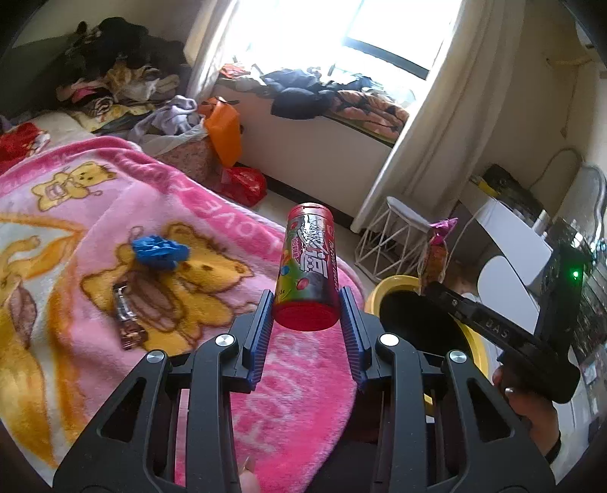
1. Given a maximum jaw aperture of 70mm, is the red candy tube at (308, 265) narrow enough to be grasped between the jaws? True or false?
True
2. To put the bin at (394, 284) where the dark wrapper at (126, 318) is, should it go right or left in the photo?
left
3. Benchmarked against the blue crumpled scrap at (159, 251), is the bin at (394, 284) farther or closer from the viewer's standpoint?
farther
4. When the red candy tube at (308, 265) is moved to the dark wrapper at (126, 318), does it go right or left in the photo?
left
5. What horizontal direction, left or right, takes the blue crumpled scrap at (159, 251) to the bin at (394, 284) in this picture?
right
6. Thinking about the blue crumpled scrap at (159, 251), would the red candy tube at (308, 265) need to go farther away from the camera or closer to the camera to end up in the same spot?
farther
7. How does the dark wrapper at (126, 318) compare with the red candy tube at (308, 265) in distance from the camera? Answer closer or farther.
farther
